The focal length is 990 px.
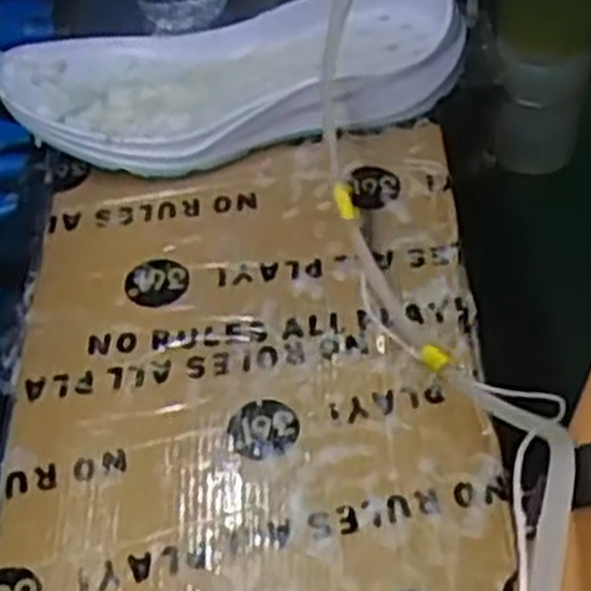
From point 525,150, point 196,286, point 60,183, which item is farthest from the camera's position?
point 525,150

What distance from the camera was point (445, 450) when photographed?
461 mm

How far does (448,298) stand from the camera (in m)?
0.517

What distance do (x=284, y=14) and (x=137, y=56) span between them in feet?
0.317

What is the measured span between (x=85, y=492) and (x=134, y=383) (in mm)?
63

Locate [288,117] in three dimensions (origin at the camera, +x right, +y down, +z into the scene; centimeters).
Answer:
(-0.4, -10.3, 57.9)

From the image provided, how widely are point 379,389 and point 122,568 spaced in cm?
14.5

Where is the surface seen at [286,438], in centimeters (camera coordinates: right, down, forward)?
(-0.4, 6.8, 46.9)

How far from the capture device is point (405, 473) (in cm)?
45.4

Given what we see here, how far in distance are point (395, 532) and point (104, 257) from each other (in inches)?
8.98

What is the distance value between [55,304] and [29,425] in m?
0.075

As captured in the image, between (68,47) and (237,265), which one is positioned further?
(68,47)

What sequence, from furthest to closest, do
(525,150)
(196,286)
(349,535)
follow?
(525,150), (196,286), (349,535)

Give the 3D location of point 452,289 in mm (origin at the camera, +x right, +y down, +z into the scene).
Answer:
(83, -3, 520)

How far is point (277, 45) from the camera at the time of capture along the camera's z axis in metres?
0.617

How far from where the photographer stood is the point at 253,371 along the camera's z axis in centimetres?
49.8

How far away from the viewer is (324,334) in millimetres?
508

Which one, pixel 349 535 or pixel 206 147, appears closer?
pixel 349 535

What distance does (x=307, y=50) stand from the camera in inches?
23.73

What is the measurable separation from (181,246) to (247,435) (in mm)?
131

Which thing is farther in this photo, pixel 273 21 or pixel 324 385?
pixel 273 21

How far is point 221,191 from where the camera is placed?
576mm

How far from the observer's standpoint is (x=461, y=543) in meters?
0.432
